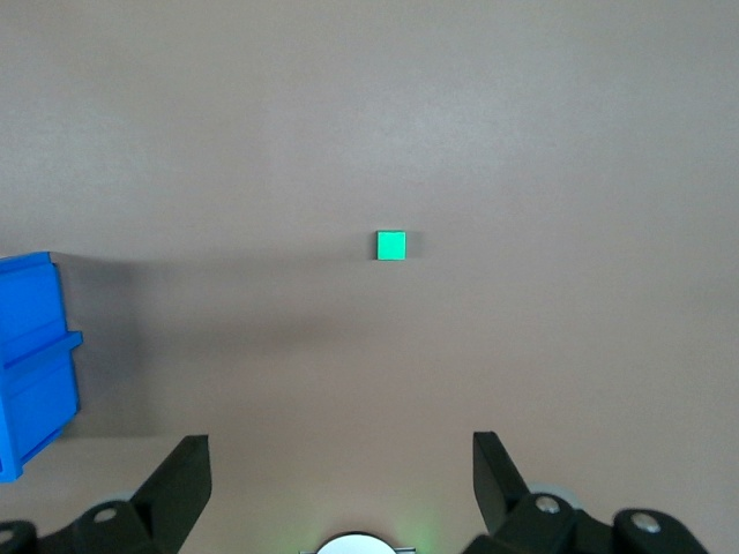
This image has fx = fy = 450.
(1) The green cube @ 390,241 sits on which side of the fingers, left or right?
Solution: right
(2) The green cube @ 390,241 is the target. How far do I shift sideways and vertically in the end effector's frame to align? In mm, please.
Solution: right by 39mm and up by 59mm
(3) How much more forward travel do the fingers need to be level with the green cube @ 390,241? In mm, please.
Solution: 426mm
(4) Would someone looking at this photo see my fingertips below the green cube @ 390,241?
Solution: yes
